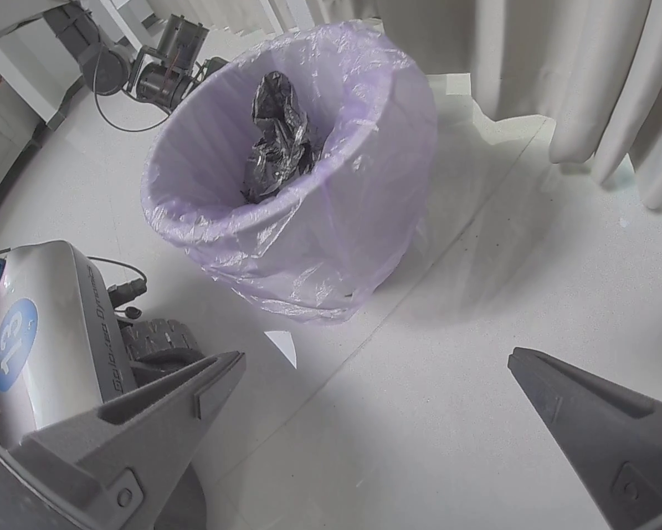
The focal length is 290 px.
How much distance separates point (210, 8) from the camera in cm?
85.2

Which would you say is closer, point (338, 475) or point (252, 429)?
point (338, 475)

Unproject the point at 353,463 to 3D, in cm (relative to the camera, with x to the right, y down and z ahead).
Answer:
(1.9, 22.7, 30.3)

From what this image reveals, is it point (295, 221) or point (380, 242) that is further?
point (380, 242)

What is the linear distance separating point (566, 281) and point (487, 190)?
164 mm

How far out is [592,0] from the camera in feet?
0.407

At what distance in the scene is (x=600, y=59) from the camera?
15.8 centimetres

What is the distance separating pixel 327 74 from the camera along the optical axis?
0.794 ft

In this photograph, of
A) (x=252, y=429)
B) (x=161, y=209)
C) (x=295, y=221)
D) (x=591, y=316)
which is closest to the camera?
(x=295, y=221)

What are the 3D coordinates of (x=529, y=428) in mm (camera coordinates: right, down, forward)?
(203, 187, 249)

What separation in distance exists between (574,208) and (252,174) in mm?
422

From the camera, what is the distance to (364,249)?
0.188 meters

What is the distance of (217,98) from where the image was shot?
0.268 meters

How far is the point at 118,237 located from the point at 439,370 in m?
0.732

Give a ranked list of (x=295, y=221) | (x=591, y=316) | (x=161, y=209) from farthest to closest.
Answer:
(x=591, y=316)
(x=161, y=209)
(x=295, y=221)

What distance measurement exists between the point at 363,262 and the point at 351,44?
0.179m

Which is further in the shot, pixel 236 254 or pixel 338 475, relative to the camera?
pixel 338 475

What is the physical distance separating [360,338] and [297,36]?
1.132 feet

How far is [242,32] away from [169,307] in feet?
3.308

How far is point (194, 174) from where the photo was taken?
0.892 ft

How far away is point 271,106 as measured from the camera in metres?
0.272

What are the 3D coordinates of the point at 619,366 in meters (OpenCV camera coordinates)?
(0.317, 0.134, 0.226)

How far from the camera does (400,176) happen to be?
173 millimetres
